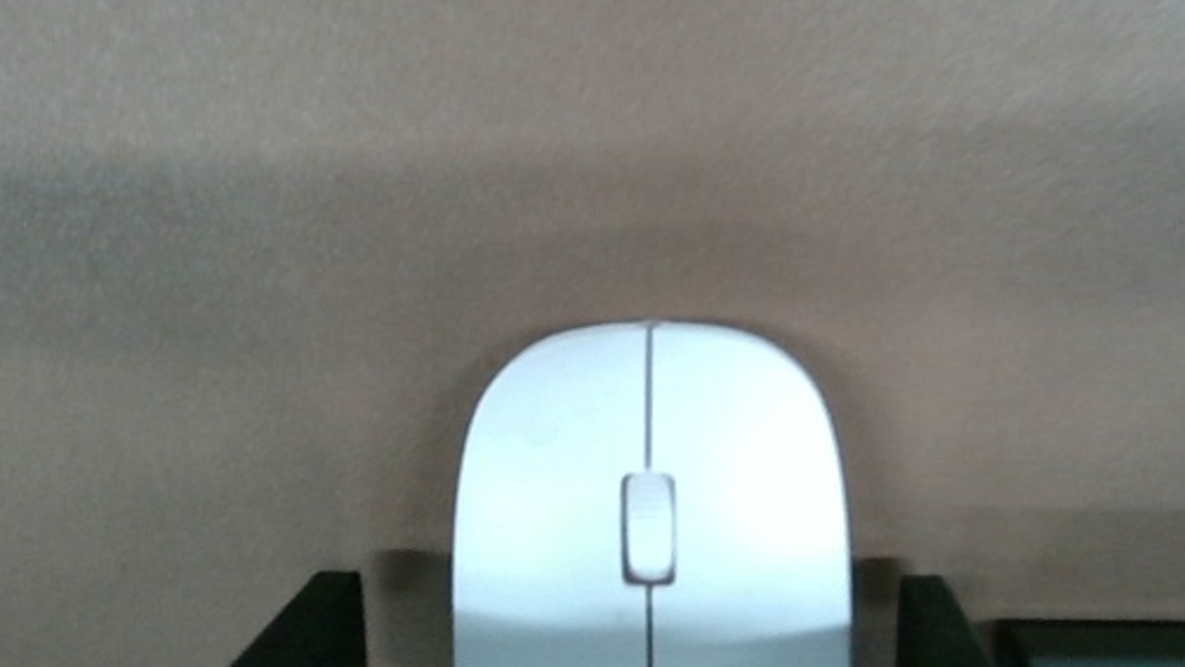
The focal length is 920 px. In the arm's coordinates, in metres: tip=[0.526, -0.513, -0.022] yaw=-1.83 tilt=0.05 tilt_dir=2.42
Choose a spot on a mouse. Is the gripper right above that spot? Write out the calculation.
Mouse: at (651, 609)
Going straight down, the gripper lands at: (630, 628)
Offset right in the picture ≈ 0.007 m
Offset up in the picture ≈ 0.025 m
Picture right, in the arm's axes = (cos(yaw), sin(yaw)) = (cos(-1.83), sin(-1.83)) = (-0.256, -0.967)
Picture up, in the arm's axes = (-sin(yaw), cos(yaw)) = (0.967, -0.256)
Move = offset right × picture right + offset up × picture up = 0.007 × (-0.256, -0.967) + 0.025 × (0.967, -0.256) = (0.022, -0.013) m
Goal = tip + move = (0.526, -0.513) + (0.022, -0.013) = (0.548, -0.526) m
Distance to move = √(0.022² + (-0.013)²) = 0.026 m
Lined up (within 0.02 m)? 0.026 ≥ 0.02, so no
